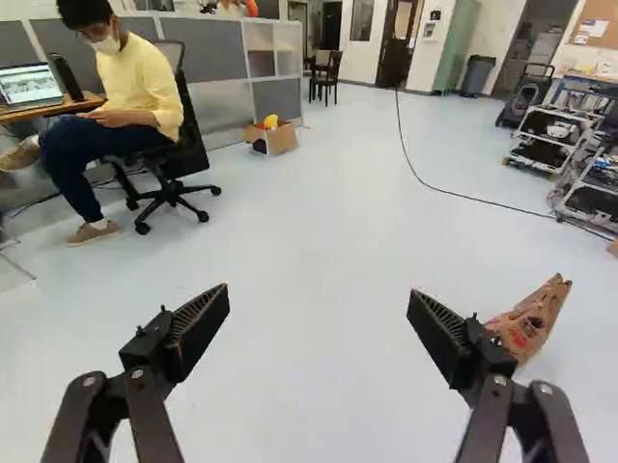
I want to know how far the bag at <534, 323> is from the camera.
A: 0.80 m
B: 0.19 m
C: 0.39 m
A: 0.80 m
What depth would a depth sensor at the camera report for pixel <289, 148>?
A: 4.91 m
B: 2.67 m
B: 2.67 m
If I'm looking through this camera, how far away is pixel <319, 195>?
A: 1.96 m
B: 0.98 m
A: 1.96 m
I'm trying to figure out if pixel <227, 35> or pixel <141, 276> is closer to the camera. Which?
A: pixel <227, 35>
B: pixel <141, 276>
B: pixel <141, 276>
